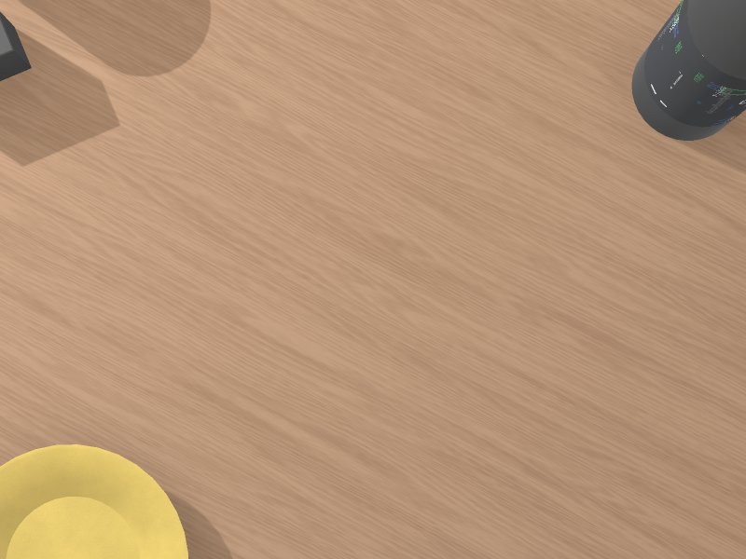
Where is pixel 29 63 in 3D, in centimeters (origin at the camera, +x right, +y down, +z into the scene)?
(-23.8, -14.9, 83.4)

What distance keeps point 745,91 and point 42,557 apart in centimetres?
53.4

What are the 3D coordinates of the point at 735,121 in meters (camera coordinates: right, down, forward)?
(0.250, -0.109, 0.831)

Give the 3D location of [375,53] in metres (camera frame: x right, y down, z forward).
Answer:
(0.002, -0.157, 0.838)

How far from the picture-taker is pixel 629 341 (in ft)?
2.672

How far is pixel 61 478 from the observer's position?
79.5 centimetres

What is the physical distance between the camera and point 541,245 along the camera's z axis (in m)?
0.822

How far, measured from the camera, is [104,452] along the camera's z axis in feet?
2.583

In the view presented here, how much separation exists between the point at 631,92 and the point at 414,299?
0.209 metres

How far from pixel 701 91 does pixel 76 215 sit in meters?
0.419

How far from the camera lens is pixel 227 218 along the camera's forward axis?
825 mm

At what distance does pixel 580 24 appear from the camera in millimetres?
840

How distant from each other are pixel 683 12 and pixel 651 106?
11.5 cm

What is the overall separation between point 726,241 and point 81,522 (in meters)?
0.473

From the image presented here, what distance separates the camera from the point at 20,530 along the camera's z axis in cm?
79.8

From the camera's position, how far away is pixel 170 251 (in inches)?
32.38

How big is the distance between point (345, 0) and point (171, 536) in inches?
15.11

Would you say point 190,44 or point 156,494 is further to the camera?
point 190,44

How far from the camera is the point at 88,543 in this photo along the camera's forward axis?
0.796 meters
